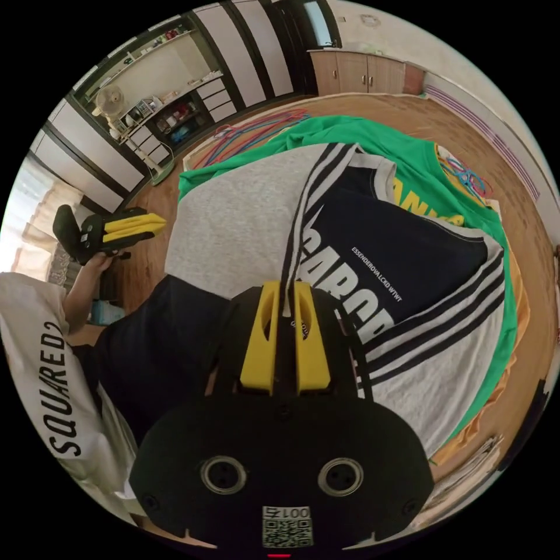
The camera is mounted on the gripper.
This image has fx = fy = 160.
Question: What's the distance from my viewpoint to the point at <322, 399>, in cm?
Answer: 4.8 centimetres

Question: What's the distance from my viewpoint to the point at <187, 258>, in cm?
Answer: 19.5 centimetres

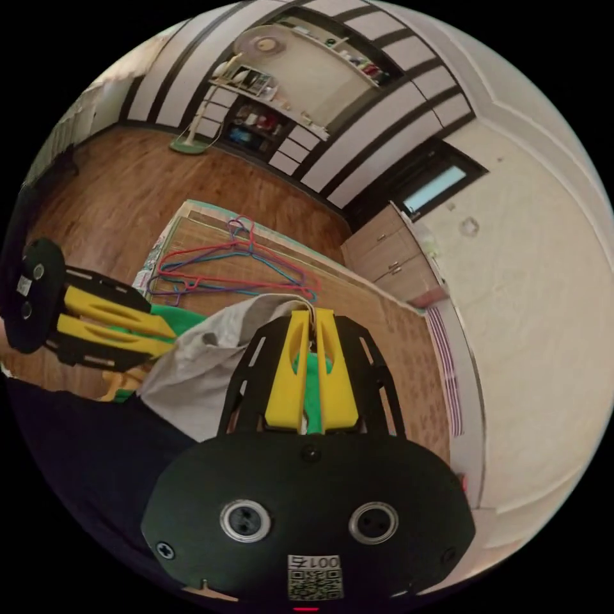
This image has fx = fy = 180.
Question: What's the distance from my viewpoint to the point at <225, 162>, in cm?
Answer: 146.0 centimetres

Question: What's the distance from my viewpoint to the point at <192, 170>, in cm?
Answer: 114.3 centimetres

